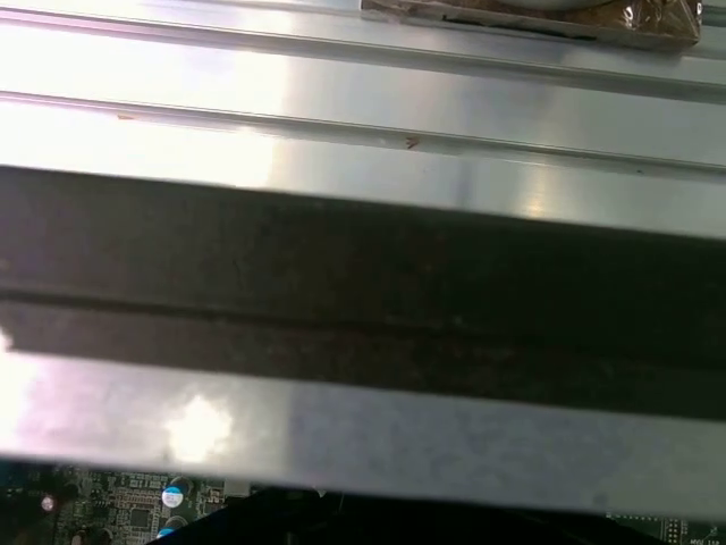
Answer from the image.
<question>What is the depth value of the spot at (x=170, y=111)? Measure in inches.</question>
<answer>8.4 inches</answer>
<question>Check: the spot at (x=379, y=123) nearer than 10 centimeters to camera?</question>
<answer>no</answer>
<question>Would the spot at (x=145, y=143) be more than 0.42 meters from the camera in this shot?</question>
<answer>no</answer>
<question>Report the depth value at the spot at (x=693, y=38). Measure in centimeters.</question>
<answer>21.1 centimeters</answer>
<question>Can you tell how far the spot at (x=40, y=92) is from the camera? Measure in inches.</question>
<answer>8.3 inches</answer>
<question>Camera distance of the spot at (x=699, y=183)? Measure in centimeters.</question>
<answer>21.9 centimeters</answer>
